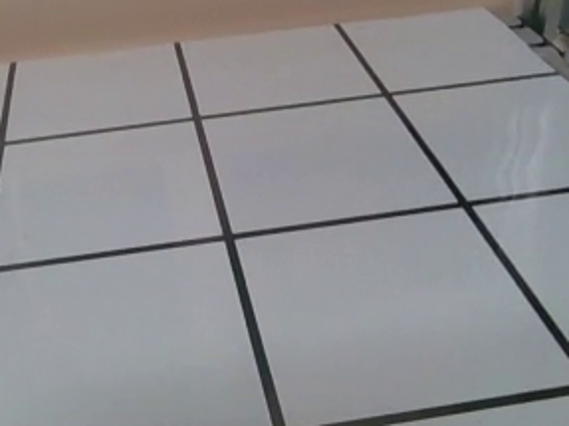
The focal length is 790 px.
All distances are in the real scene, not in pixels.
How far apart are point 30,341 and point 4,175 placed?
11.6 cm

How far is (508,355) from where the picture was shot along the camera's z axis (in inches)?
10.57

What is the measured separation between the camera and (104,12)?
0.484 meters

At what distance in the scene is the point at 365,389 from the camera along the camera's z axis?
0.839 feet

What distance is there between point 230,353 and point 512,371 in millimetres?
92

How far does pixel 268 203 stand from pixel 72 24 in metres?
0.223

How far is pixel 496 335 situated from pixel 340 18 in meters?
0.301

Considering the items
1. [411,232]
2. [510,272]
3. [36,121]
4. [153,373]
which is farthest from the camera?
[36,121]

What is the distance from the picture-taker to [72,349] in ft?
0.882

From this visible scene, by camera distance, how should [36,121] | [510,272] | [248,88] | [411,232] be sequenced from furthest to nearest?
[248,88] → [36,121] → [411,232] → [510,272]

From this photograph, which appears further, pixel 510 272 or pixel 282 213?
pixel 282 213

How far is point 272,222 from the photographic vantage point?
1.073 ft

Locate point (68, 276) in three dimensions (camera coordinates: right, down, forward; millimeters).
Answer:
(-85, 25, 300)

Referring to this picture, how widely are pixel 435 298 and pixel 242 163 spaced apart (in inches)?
4.60

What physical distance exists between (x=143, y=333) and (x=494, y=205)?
0.157m

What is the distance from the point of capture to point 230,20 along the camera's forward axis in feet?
1.658

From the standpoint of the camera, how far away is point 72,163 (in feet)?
1.199

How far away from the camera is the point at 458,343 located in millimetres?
272

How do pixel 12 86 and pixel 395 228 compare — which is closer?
pixel 395 228

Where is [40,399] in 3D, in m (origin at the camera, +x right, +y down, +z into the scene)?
(-0.080, 0.061, 0.251)

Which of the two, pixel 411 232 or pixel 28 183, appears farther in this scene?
pixel 28 183

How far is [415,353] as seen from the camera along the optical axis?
0.269 m

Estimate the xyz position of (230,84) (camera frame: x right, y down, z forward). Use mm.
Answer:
(-30, -71, 429)
